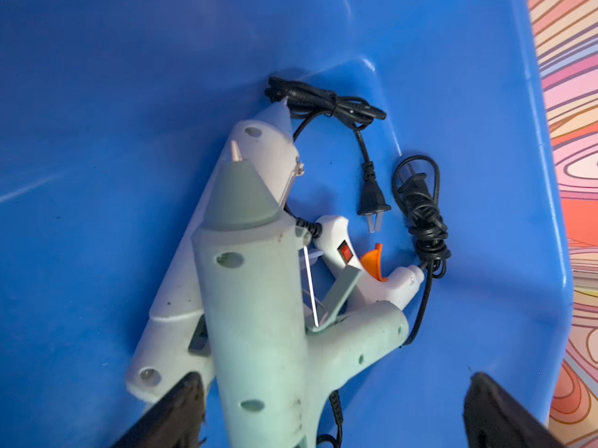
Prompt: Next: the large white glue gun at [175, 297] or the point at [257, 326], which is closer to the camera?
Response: point at [257, 326]

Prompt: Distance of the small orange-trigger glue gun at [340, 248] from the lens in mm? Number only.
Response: 231

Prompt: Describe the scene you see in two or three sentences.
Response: I'm looking down into a blue plastic bin holding a pile of pale glue guns with black power cords, some of them bundled up. One of the guns has an orange trigger and a red switch. A surface with a colorful swirling pattern shows beyond the bin's edge, and dark gripper fingers are visible at the bottom of the view.

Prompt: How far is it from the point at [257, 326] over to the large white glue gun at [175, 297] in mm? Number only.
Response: 52

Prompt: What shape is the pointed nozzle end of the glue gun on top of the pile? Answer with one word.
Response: Cone

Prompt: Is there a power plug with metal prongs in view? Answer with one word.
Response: Yes

